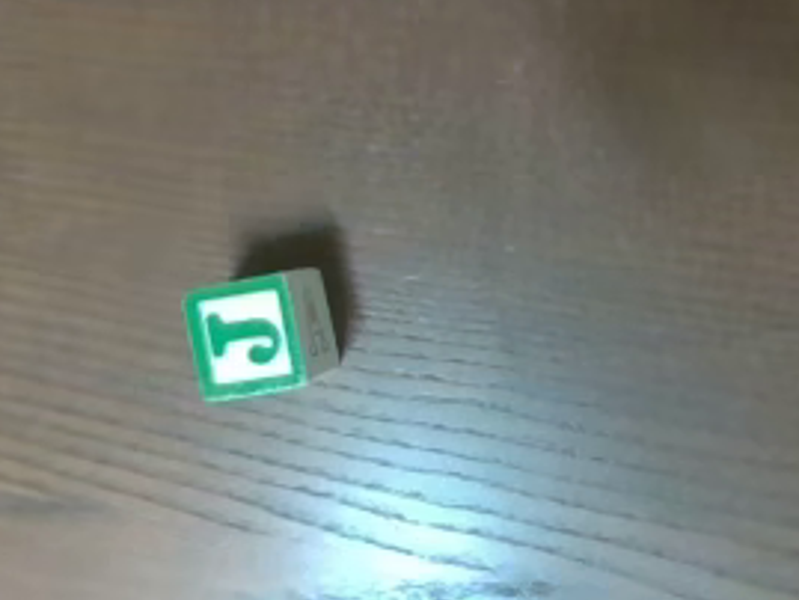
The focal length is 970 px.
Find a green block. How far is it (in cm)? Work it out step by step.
Position in the image: (256, 316)
Edges: (195, 348), (332, 322)
Size in pixels = √((332 - 195)² + (348 - 322)²) = 139 px
Real size ≈ 3.8 cm
Distance from the camera = focal length · real size / size in pixels = 970 · 3.8 / 139 = 26.5 cm
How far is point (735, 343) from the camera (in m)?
0.256
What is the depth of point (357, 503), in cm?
28.2
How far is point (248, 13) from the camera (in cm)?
27.2
